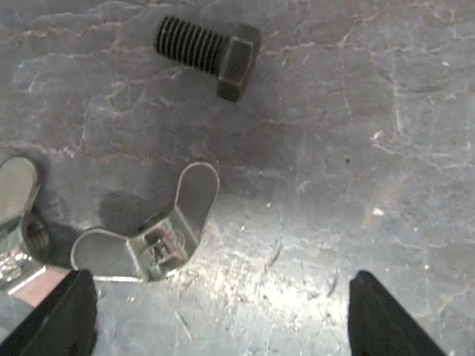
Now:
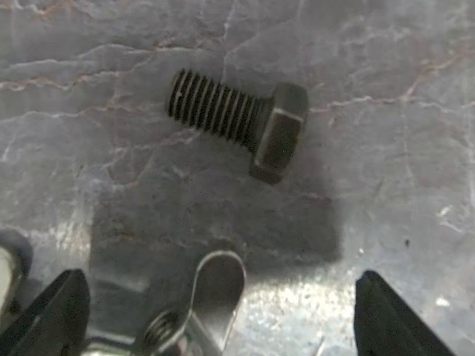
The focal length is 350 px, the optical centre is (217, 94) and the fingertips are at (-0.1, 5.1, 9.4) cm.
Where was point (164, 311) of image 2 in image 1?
[153, 214]
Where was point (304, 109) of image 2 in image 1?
[254, 39]
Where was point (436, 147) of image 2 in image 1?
[367, 83]
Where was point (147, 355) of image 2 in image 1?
[138, 239]
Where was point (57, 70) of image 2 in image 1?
[72, 20]
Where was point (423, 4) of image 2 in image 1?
out of view
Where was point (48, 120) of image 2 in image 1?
[64, 59]
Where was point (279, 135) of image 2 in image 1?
[236, 55]
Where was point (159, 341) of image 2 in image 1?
[148, 227]
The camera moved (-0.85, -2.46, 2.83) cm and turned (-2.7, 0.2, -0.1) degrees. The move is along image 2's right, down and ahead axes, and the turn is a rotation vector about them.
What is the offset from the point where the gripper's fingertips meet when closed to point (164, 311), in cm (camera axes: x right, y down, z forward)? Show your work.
Match in image 1: (153, 214)
Lens distortion: small
With the camera's turn undone = (153, 214) rotated by (2.7, -0.2, 0.1) degrees = (153, 196)
Shift in y = 196 − 311 = -115 px
Pixels from centre = 196 − 94 = 102 px
Depth = (focal length × move down − pixels from centre × move ahead) ÷ shift = (350 × (-2.46) − 102 × 2.83) ÷ (-115) = (-861 − 288.66) ÷ (-115) = -1149.66 ÷ (-115) = 10.0 cm
Right of the camera ≈ -1.5 cm
Down from the camera ≈ 5.8 cm
Offset = (right, down, depth) − fingertips = (-1.5, 5.8, 10.0) − (-0.1, 5.1, 9.4) = (-1.4, 0.7, 0.6) cm
Between the fingers? yes
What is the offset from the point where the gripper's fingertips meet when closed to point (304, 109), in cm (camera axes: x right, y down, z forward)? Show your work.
Match in image 1: (254, 39)
Lens distortion: small
With the camera's turn undone = (254, 39) rotated by (2.7, -0.2, 0.1) degrees = (253, 22)
Shift in y = 22 − 109 = -87 px
Pixels from centre = 22 − 94 = -72 px
Depth = (focal length × move down − pixels from centre × move ahead) ÷ shift = (350 × (-2.46) − (-72) × 2.83) ÷ (-87) = (-861 − (-203.76)) ÷ (-87) = -657.24 ÷ (-87) = 7.6 cm
Right of the camera = (x − centre x) × depth ÷ focal length = (304 − 217) × 7.6 ÷ 350 = 1.9 cm
Down from the camera = (y − centre y) × depth ÷ focal length = (109 − 94) × 7.6 ÷ 350 = 0.3 cm
Offset = (right, down, depth) − fingertips = (1.9, 0.3, 7.6) − (-0.1, 5.1, 9.4) = (2.0, -4.8, -1.8) cm
Between the fingers? no
